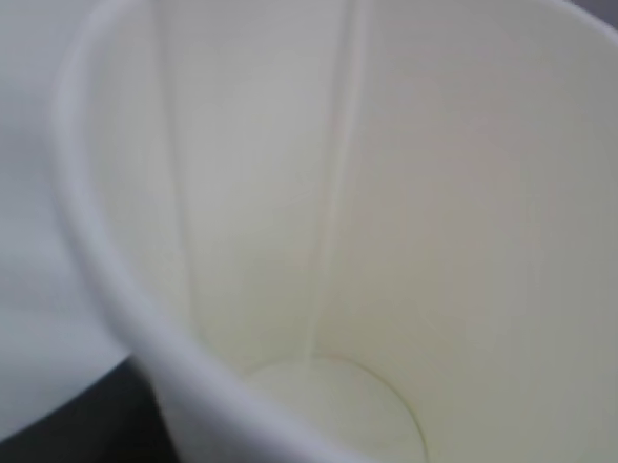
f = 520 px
The point at (63, 340) and the point at (39, 234): how much farther off is the second one? Reply in plain English. Relative to the camera, the point at (39, 234) is deeper than the point at (63, 340) by 3.6 cm.
The point at (5, 387) and the point at (23, 97): which is further from the camera? Reply in plain English. Of the point at (5, 387) and the point at (23, 97), the more remote from the camera is the point at (23, 97).
I'd like the distance from the camera to the point at (12, 386). Reply in plain English. In camera coordinates, the point at (12, 386) has a depth of 19.8 cm.
